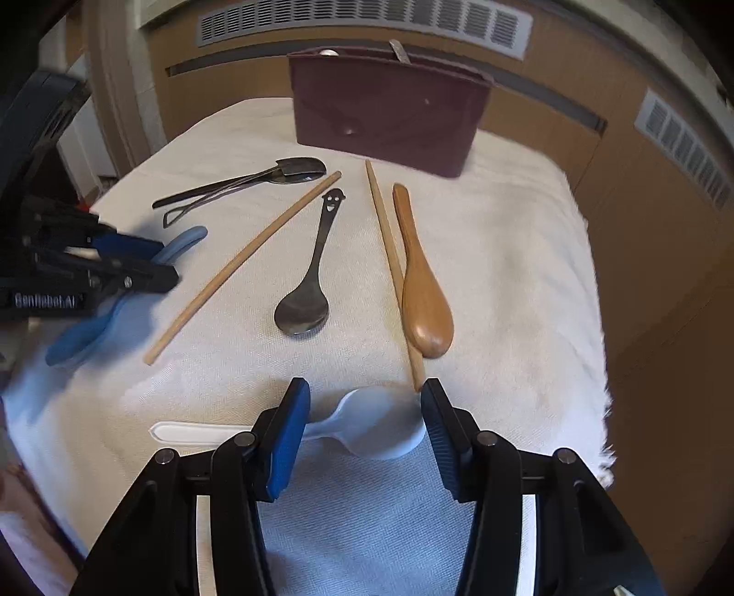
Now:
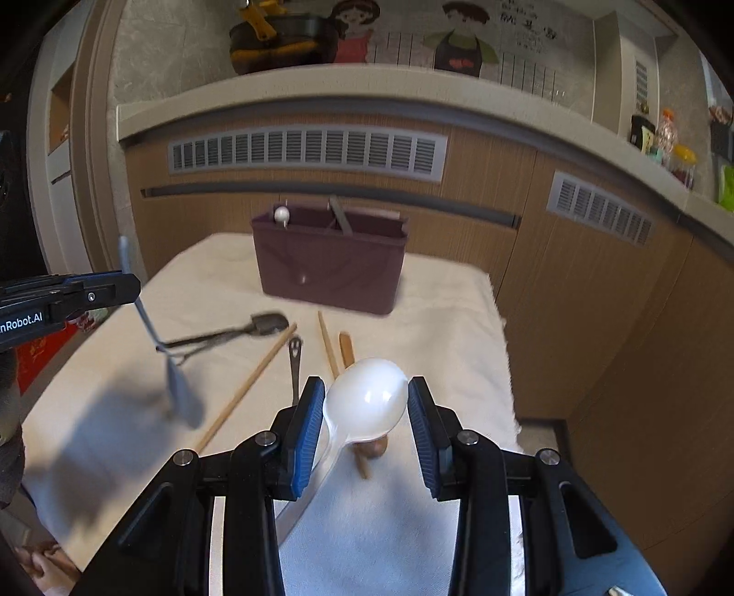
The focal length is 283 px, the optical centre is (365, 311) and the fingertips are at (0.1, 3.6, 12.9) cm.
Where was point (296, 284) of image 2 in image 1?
[339, 134]
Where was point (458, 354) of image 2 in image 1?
[543, 237]
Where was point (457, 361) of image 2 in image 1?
[541, 244]
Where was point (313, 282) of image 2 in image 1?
[361, 134]
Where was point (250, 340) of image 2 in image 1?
[272, 186]
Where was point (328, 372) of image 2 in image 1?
[375, 228]
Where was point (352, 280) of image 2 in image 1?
[410, 137]
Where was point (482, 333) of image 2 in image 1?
[567, 223]
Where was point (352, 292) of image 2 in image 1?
[410, 149]
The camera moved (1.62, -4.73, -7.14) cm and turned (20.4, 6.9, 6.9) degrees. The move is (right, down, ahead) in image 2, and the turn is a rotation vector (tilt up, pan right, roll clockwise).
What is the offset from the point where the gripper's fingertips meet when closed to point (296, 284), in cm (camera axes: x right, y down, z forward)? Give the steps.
Same point in image 1: (339, 134)
Lens distortion: too large to triangulate
Depth ≈ 34.5 cm
Right of the camera ≈ -8.6 cm
Down from the camera ≈ -3.4 cm
Offset = (right, down, depth) - fingertips = (-8.6, -3.4, 34.5) - (0.1, 3.6, 12.9) = (-8.7, -7.0, 21.6) cm
Between the fingers? no
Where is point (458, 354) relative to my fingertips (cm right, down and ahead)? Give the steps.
Same point in image 1: (543, 237)
Lens distortion: too large to triangulate
Depth ≈ 29.1 cm
Right of the camera ≈ 10.0 cm
Down from the camera ≈ 4.7 cm
Offset = (right, down, depth) - fingertips = (10.0, 4.7, 29.1) - (0.1, 3.6, 12.9) = (9.9, 1.1, 16.2) cm
Between the fingers? no
